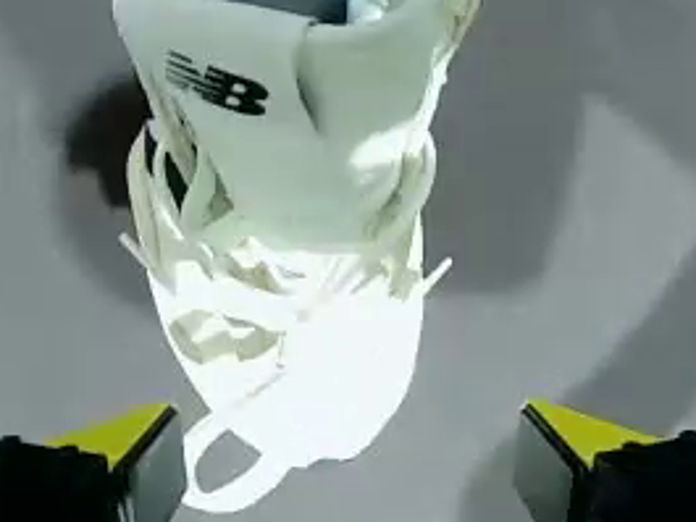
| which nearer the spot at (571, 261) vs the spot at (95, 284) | the spot at (95, 284) |
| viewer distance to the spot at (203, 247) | 16.1 centimetres |
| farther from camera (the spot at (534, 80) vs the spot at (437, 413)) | the spot at (437, 413) |
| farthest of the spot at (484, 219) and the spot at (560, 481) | the spot at (484, 219) |
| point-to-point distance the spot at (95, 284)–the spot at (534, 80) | 22.0 centimetres |
